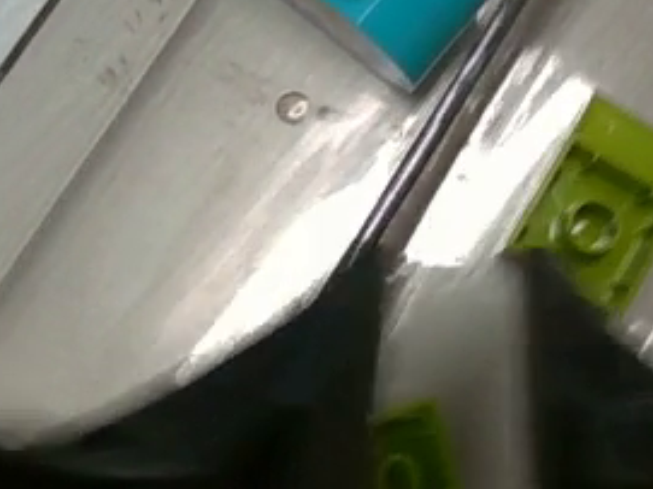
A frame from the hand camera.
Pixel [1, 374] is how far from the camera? Approximately 25.1 cm
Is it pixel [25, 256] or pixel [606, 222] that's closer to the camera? Pixel [606, 222]
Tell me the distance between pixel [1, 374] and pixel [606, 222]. Approximately 15.3 cm
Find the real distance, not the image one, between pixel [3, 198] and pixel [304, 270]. Approximately 7.1 cm
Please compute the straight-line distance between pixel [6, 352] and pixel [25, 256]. Approximately 2.4 cm
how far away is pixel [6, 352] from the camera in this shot Approximately 25.2 cm
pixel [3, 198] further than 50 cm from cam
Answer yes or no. No
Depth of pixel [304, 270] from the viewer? Approximately 24.6 cm
